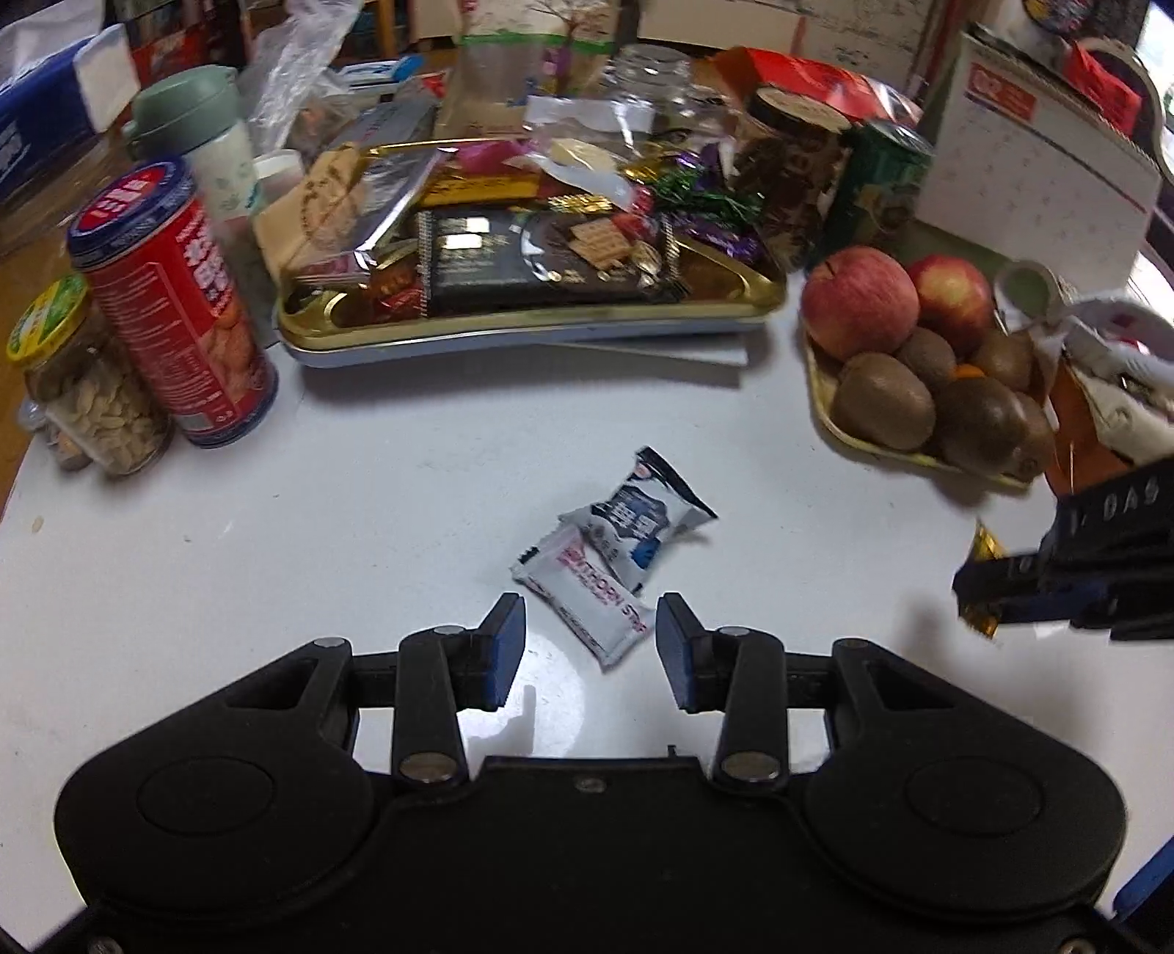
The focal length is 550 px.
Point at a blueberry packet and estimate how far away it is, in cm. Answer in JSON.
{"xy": [654, 505], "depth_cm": 24.3}
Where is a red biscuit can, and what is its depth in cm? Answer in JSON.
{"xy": [193, 372], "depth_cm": 22.5}
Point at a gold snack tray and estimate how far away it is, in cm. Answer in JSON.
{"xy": [821, 369], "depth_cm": 33.2}
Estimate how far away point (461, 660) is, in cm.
10.1
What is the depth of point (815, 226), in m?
0.356
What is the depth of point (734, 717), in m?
0.071
